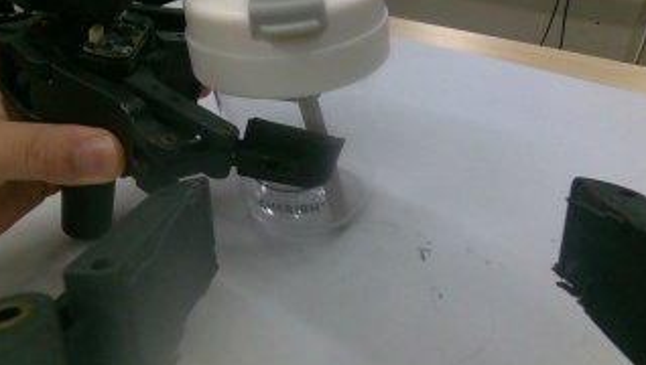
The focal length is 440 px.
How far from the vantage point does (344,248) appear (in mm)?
217

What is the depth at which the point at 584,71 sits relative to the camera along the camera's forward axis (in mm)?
387

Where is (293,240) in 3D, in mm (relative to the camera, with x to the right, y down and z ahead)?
(-14, 29, 224)

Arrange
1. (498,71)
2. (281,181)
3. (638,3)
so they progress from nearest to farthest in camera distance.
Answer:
(281,181), (498,71), (638,3)

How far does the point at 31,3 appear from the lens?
0.502ft

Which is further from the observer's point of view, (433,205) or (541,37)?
(541,37)

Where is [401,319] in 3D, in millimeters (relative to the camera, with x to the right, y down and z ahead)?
(33, 57, 183)

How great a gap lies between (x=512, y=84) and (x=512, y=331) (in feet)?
0.73

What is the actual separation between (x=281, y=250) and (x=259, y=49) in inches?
4.15

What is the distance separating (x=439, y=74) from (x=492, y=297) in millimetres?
220

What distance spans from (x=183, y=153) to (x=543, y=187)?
0.19 metres

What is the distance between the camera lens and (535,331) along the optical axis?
0.17 m

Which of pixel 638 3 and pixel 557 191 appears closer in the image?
pixel 557 191

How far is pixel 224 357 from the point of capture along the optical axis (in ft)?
0.58

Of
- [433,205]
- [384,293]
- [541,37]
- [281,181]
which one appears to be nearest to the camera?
[281,181]

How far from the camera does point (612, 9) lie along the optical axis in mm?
1212

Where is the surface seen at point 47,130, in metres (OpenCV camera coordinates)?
(-0.091, -0.017, 0.150)

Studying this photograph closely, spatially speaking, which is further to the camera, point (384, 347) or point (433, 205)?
point (433, 205)

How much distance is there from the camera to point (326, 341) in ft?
0.58

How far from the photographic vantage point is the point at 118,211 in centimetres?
25.6

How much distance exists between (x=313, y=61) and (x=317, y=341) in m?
0.11

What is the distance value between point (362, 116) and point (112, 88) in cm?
19.2

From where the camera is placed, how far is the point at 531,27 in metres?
1.36
